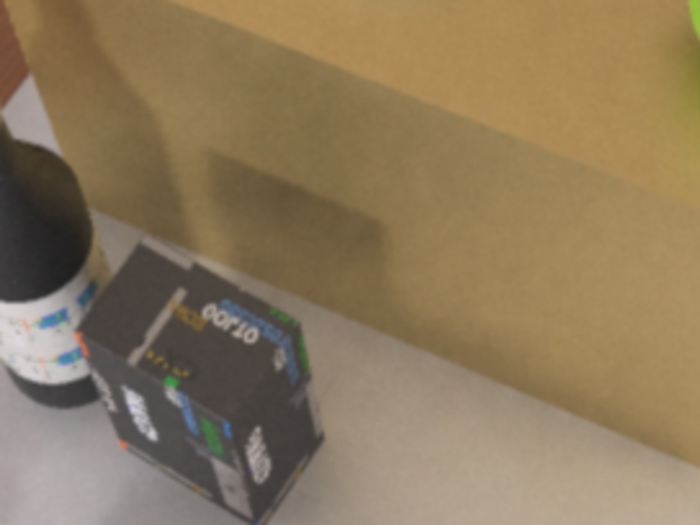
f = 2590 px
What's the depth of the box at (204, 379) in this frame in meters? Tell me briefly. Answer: Approximately 1.28 meters.
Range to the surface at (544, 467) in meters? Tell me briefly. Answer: Looks like 1.43 meters.
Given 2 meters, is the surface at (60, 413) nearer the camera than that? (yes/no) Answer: yes
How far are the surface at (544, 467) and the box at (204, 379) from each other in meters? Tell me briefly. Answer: Roughly 0.24 meters in a straight line.
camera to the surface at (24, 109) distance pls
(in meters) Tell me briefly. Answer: 1.55 meters.
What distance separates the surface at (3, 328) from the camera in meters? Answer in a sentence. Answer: I'd estimate 1.37 meters.
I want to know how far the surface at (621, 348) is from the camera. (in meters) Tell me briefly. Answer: Maybe 1.33 meters.
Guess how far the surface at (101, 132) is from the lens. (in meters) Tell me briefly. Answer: Estimated at 1.40 meters.
